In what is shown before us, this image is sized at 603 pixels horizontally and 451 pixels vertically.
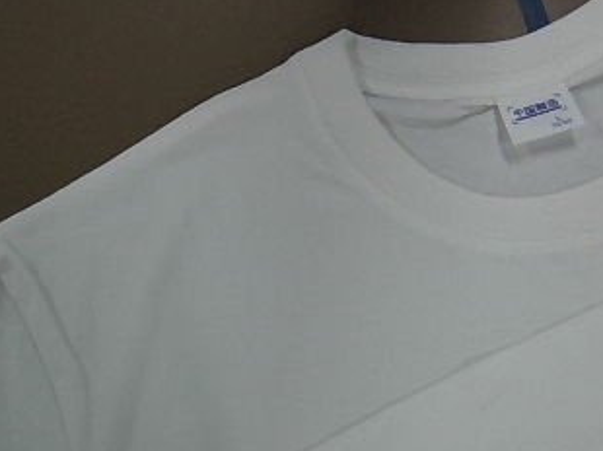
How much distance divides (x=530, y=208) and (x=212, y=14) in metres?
0.168

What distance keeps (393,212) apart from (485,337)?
0.064 meters

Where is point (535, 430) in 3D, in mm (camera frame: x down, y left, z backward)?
(80, -91, -350)

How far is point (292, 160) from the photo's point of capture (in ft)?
1.293

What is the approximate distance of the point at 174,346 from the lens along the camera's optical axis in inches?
14.53

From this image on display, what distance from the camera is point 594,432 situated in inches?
13.73

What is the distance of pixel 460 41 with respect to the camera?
41.0 cm

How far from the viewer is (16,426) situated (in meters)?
0.360

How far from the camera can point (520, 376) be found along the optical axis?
1.174 feet

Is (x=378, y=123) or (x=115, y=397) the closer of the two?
(x=115, y=397)

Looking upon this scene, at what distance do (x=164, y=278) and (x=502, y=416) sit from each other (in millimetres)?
149

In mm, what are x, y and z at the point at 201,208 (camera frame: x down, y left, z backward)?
(-7, 43, -389)

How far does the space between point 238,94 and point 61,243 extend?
4.05 inches

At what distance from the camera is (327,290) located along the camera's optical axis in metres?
0.374

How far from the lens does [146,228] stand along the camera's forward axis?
15.25 inches

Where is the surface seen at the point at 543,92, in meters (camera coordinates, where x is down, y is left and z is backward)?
(-0.056, -0.103, -0.397)

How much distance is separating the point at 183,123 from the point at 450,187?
120 mm

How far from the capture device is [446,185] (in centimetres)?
38.7

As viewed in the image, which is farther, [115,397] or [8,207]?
[8,207]

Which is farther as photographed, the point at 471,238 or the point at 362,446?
the point at 471,238

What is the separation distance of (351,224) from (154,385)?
0.350 feet
